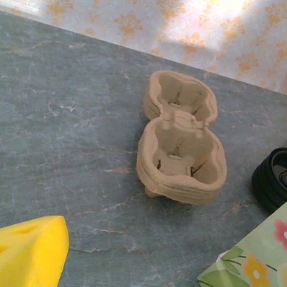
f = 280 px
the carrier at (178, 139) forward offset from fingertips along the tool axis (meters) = 0.26
